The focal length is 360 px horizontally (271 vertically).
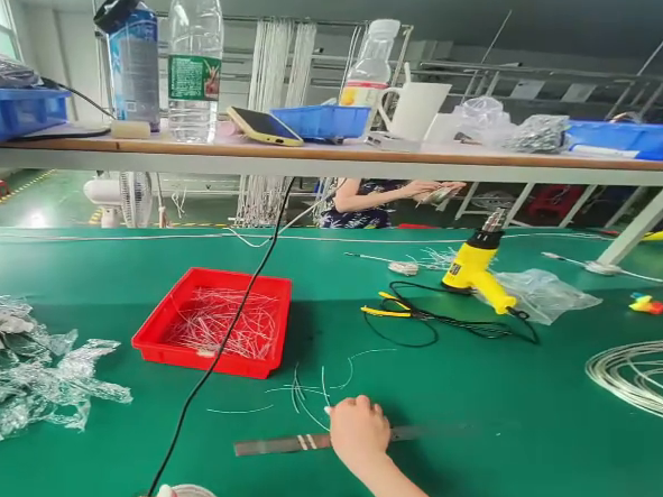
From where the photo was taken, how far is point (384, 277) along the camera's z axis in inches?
44.36

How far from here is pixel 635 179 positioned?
3.443 ft

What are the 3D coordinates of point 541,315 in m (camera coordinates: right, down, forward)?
(0.478, 0.225, 1.036)

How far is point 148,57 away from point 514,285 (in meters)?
1.134

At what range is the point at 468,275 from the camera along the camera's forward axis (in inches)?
42.71

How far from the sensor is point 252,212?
9.110ft

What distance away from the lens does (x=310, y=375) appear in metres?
0.602

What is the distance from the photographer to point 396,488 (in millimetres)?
367

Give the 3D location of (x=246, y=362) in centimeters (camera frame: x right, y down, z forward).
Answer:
(-13.7, 25.1, 56.3)

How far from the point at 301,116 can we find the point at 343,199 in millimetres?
1082

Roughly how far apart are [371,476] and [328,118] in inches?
23.90

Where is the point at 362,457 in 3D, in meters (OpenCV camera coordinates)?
(0.037, 0.321, 0.406)

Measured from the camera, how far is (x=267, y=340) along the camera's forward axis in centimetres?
67.4

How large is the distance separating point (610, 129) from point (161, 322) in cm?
90.7

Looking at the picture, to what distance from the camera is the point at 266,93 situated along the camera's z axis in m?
2.318

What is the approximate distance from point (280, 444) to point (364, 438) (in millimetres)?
115

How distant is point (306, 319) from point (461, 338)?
32.0 cm

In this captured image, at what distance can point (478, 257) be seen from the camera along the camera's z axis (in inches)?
42.03
